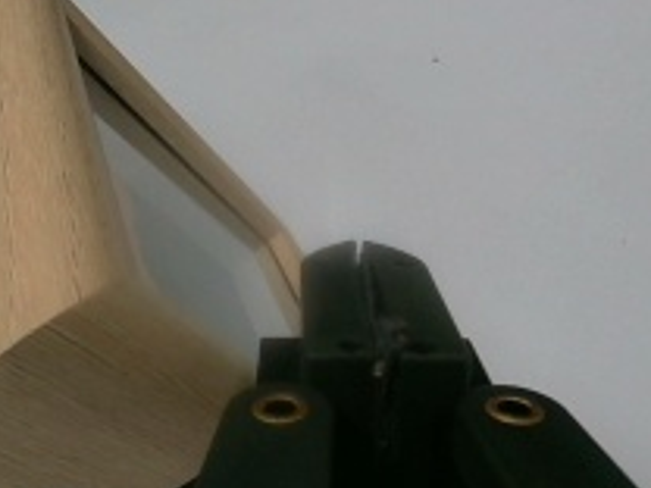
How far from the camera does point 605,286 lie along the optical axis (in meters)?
0.211

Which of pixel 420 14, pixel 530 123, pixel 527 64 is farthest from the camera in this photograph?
pixel 420 14

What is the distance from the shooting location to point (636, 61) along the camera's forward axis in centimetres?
29.7

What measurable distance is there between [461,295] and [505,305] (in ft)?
0.044

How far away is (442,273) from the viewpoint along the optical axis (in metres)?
0.223

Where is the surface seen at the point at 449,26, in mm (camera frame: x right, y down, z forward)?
(60, -107, 342)

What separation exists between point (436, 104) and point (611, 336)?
13.4 cm

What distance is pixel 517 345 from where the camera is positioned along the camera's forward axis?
199 millimetres

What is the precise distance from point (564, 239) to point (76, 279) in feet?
0.635

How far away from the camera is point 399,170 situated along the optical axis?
10.43 inches

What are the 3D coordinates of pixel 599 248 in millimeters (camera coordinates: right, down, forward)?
(87, 2, 222)

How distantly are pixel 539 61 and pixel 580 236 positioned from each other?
112mm

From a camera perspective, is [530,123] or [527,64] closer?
[530,123]

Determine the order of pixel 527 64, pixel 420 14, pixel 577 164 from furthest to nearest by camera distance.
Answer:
pixel 420 14, pixel 527 64, pixel 577 164

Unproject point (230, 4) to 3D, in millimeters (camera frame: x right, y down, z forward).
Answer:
(-56, -138, 396)

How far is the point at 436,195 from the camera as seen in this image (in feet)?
0.823

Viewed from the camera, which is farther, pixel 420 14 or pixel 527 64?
pixel 420 14

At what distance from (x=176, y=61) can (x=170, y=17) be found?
0.185 ft

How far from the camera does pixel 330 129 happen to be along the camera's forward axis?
291 millimetres

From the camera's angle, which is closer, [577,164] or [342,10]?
[577,164]

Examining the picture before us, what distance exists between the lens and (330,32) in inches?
13.94

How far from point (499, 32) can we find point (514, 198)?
0.121m

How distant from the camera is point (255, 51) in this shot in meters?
0.350
